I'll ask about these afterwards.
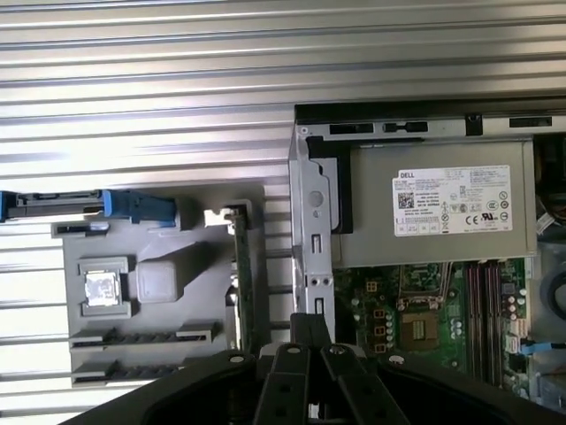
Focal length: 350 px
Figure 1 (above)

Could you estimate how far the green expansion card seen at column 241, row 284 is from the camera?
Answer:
30.3 centimetres
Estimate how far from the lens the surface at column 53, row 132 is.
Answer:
37.5 centimetres
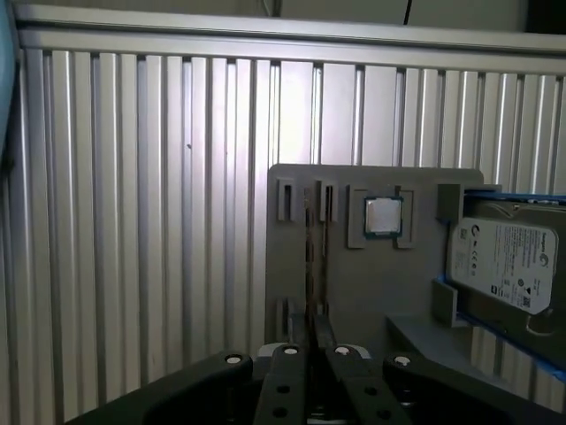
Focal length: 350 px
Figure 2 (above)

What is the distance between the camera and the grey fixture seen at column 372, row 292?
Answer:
32.8 centimetres
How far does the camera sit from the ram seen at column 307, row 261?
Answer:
32.0 centimetres
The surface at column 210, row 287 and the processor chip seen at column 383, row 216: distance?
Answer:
17.1 centimetres
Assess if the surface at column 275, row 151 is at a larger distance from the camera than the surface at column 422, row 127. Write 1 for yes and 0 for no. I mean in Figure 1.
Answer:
1
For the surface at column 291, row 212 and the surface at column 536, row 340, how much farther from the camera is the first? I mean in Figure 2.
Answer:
8.8 centimetres
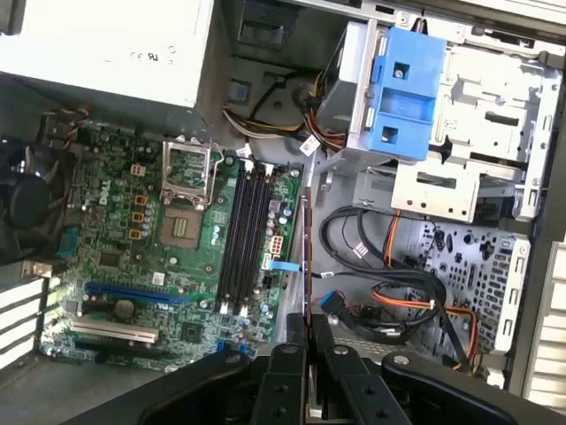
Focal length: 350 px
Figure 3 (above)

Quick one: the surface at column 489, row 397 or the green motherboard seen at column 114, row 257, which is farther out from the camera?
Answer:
The green motherboard seen at column 114, row 257
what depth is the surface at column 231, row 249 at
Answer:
37.7 centimetres
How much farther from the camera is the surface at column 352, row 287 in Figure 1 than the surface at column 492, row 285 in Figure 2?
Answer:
10.3 centimetres
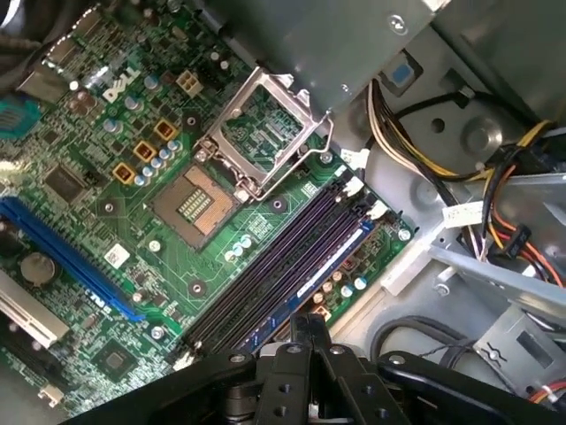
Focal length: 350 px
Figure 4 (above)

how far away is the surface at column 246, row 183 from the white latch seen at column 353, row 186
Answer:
6.7 centimetres
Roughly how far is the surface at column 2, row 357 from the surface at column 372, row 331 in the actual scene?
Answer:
24.7 centimetres
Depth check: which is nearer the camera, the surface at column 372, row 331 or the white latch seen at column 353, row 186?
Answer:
The white latch seen at column 353, row 186
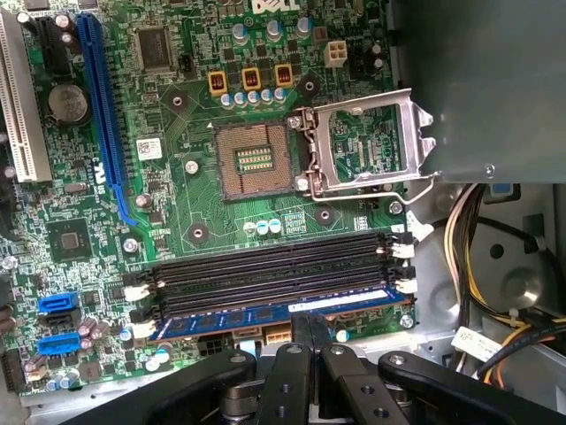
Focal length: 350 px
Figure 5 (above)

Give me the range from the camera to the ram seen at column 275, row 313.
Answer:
18.8 centimetres
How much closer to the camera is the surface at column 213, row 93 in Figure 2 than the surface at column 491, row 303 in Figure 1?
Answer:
5.5 centimetres
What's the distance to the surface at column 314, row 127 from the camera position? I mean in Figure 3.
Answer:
34.8 centimetres
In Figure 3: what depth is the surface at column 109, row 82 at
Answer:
22.9 centimetres
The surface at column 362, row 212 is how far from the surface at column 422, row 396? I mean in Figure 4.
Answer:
13.0 centimetres
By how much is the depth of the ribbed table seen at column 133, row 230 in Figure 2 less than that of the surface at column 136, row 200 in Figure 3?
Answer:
5.3 centimetres
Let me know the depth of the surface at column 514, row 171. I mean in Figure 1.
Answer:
22.5 centimetres
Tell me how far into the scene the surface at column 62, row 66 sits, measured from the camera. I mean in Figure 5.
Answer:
18.6 centimetres
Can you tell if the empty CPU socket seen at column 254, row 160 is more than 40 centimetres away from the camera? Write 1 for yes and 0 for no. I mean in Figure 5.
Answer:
0
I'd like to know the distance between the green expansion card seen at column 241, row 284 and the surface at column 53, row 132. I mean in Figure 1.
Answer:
27.0 centimetres
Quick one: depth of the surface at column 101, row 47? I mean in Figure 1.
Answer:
37.5 centimetres
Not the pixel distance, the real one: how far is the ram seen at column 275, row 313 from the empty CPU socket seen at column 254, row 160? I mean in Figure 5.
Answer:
8.7 centimetres
